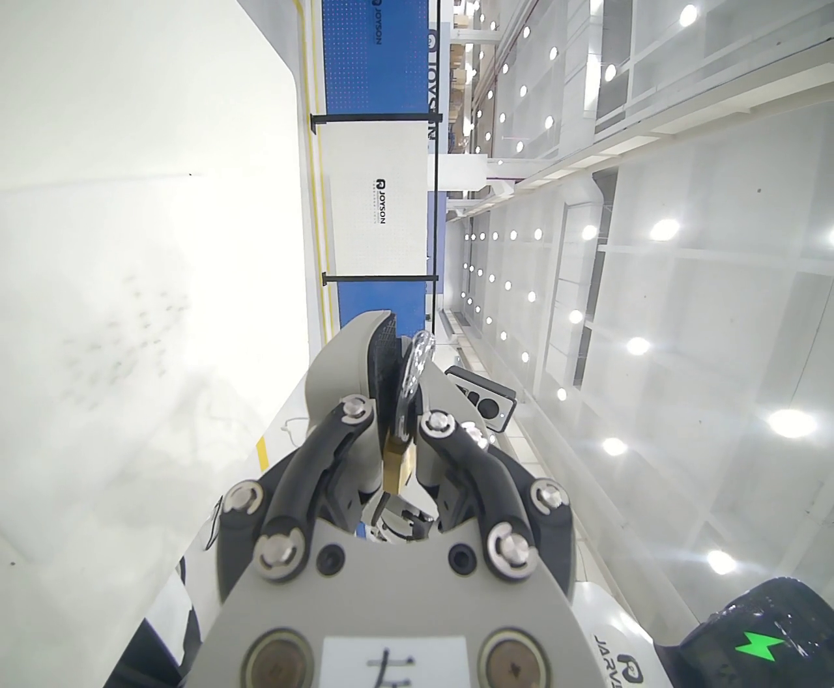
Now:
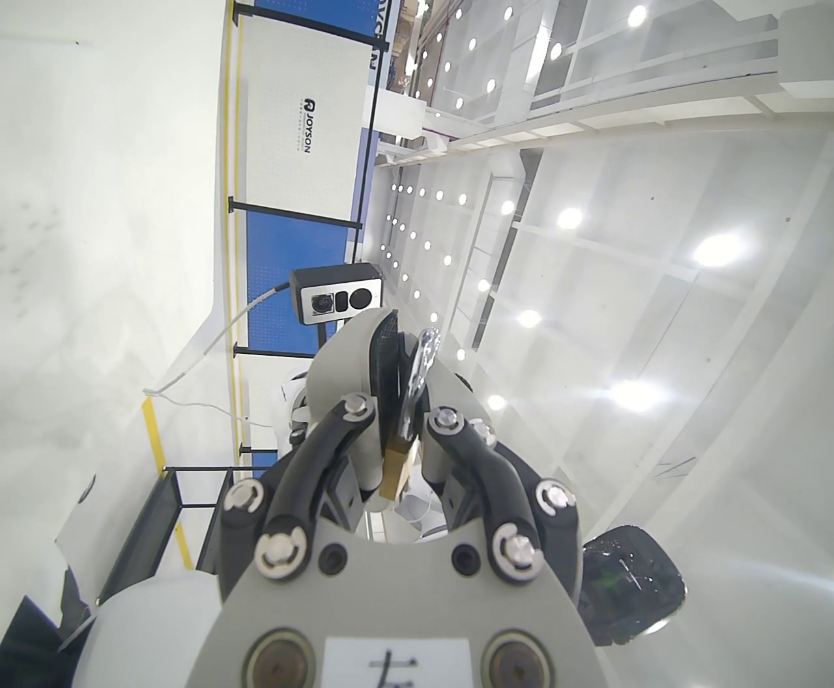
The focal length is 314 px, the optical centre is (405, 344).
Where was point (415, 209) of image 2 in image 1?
[490, 253]
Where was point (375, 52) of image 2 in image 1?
[432, 125]
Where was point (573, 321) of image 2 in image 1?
[694, 342]
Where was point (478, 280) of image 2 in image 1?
[569, 312]
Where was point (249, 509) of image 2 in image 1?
on the gripper
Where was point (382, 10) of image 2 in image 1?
[433, 88]
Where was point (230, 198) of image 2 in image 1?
[324, 273]
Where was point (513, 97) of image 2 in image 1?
[574, 126]
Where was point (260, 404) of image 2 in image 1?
hidden
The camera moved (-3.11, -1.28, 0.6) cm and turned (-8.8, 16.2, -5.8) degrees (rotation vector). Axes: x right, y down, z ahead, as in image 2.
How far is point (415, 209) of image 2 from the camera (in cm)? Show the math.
In image 1: (490, 253)
Lens distortion: small
Without the rotation = (490, 253) rotated by (8.8, -16.2, 5.8) degrees = (413, 208)
Shift in x = 413 − 415 = -2 px, too small to triangulate
Depth ≈ 816.7 cm
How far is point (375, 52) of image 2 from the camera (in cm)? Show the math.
In image 1: (432, 125)
Lens distortion: too large to triangulate
Depth ≈ 227.1 cm
